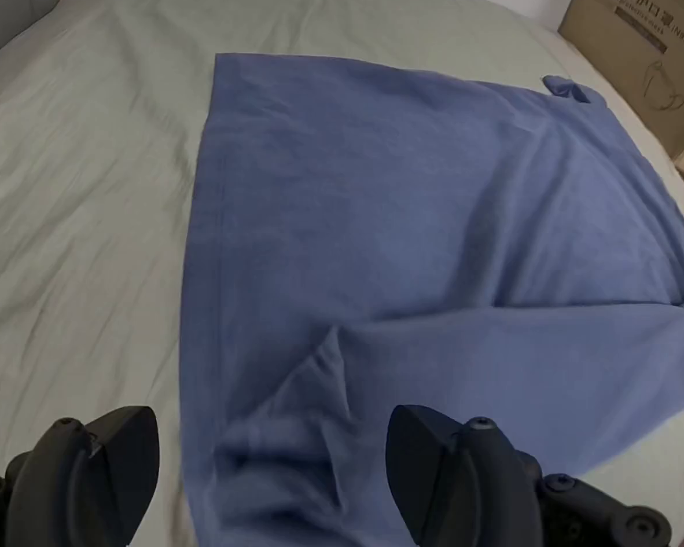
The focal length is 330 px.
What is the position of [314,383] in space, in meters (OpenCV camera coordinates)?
(-0.012, 0.053, 0.152)

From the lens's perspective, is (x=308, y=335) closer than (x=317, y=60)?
Yes

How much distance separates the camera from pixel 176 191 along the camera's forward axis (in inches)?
7.20

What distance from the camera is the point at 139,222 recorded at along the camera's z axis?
0.168 meters

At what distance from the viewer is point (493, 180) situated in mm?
247

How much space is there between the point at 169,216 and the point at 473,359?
19.5cm

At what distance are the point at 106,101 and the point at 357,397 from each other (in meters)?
0.310

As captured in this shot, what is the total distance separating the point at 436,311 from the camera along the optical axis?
0.184 metres

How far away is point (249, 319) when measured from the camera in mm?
158

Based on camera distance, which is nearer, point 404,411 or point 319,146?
point 404,411

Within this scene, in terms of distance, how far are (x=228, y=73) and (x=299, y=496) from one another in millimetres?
323

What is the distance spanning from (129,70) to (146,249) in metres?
0.229

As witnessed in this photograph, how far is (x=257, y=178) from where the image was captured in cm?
19.9

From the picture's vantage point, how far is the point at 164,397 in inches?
5.16

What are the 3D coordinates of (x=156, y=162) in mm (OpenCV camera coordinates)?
(-123, -77, 191)

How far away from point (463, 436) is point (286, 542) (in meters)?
0.107

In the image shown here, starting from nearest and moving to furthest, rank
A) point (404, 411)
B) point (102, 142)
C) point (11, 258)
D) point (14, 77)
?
point (404, 411) < point (11, 258) < point (102, 142) < point (14, 77)

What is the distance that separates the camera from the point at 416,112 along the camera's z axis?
268 mm

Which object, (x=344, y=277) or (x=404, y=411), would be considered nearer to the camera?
(x=404, y=411)

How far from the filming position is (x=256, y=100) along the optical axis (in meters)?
0.237

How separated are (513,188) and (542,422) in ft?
0.577

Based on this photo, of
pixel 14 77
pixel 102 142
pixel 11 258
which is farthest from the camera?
pixel 14 77

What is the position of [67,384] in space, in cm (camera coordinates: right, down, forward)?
(-13.5, 5.8, 11.9)
